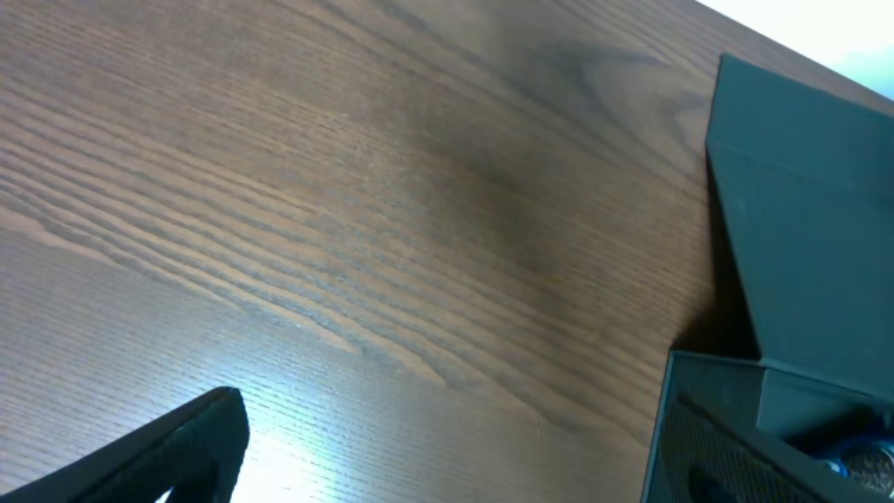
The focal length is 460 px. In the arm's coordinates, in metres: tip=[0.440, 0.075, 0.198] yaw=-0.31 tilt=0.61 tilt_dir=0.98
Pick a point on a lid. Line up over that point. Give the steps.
Lid: at (799, 144)
Spot straight below the gripper: (388, 343)
Offset right in the image ≈ 0.331 m
Offset up in the image ≈ 0.159 m
Image right, in the arm's axes = (cos(yaw), sin(yaw)) = (cos(-0.31), sin(-0.31)) = (0.952, -0.305)
Image up, in the arm's axes = (-sin(yaw), cos(yaw)) = (0.305, 0.952)
Move = offset right * image right + offset up * image up = 0.331 * (0.952, -0.305) + 0.159 * (0.305, 0.952) = (0.364, 0.050) m
New position = tip + move = (0.440, 0.075) + (0.364, 0.050) = (0.804, 0.125) m
Distance to move = sqrt(0.364^2 + 0.050^2) = 0.367 m
Lined up before moving (within 0.02 m)? 0.367 >= 0.02, so no
